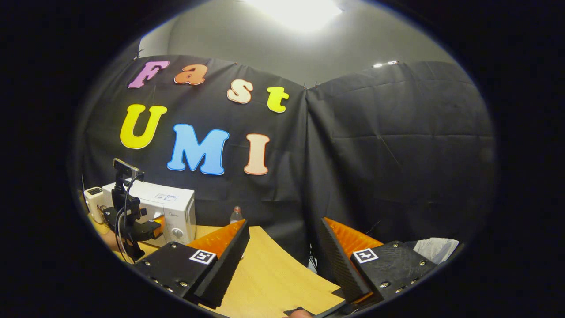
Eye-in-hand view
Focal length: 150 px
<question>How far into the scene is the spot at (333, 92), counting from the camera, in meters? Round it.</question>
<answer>The camera is 0.87 m from the spot at (333, 92).</answer>
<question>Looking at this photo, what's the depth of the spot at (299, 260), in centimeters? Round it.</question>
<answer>The depth is 98 cm.</answer>
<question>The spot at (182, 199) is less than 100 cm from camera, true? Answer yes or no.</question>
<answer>yes</answer>
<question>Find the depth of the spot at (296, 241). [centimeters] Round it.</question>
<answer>It's about 95 cm away.</answer>
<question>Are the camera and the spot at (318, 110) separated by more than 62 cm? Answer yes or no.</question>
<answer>yes</answer>
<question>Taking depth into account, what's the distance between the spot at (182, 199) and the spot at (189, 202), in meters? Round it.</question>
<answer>Straight line: 0.03 m.</answer>
